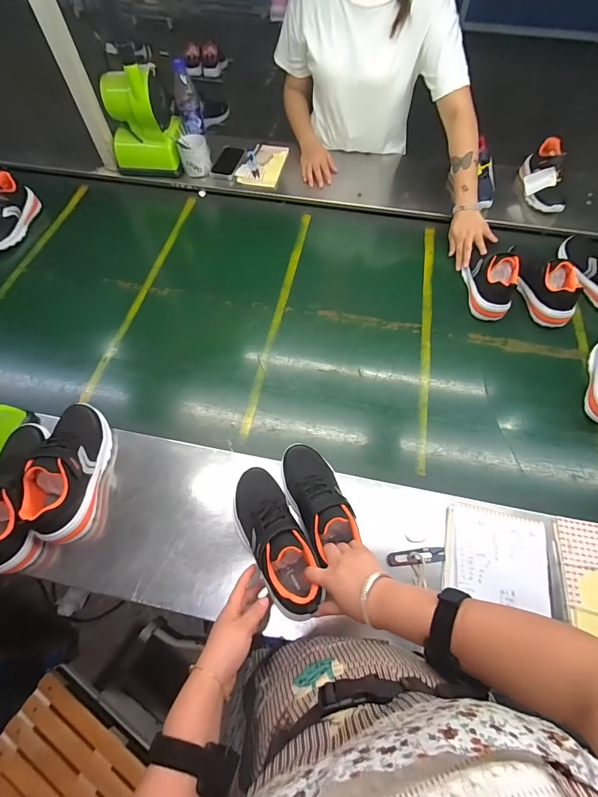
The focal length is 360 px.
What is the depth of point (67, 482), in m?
0.561
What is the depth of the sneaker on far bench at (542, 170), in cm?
98.9
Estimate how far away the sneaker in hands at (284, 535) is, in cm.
54.7
